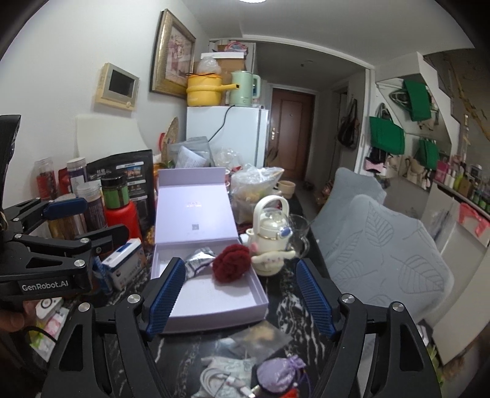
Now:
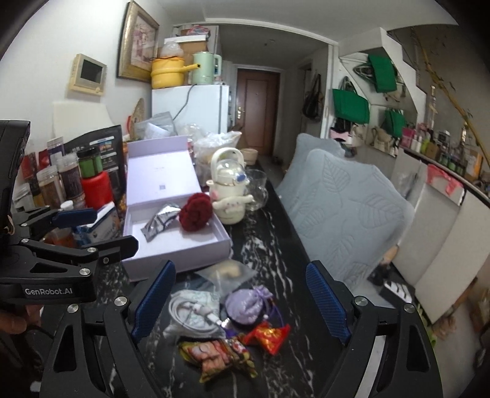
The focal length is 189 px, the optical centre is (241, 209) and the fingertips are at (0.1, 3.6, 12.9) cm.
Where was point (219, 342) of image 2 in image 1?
out of view
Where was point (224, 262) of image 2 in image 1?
[259, 324]
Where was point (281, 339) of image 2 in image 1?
out of view
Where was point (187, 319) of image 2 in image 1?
[219, 390]
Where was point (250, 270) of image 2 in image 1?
[285, 335]
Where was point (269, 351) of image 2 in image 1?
out of view
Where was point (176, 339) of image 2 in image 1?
out of view
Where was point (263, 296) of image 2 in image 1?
[297, 367]
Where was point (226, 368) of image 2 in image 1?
out of view
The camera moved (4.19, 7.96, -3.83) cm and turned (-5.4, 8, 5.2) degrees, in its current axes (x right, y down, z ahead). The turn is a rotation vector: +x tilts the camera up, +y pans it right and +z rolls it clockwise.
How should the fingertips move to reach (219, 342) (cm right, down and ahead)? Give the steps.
In image 1: out of view, so can't triangulate
Estimated depth ≈ 20.0 cm
Right of the camera ≈ -2.8 cm
Down from the camera ≈ 17.4 cm
Offset = (right, down, depth) - fingertips = (-2.8, 17.4, 20.0) - (0.1, 3.6, 12.9) = (-2.9, 13.8, 7.1) cm
If I closed now, would that point be between the fingertips? no
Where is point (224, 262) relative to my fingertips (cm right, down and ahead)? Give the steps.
In image 1: (259, 324)
Lens distortion: too large to triangulate
Estimated depth ≈ 35.9 cm
Right of the camera ≈ -3.2 cm
Down from the camera ≈ 10.4 cm
Offset = (right, down, depth) - fingertips = (-3.2, 10.4, 35.9) - (0.1, 3.6, 12.9) = (-3.3, 6.8, 23.0) cm
If I closed now, would that point be between the fingertips? no
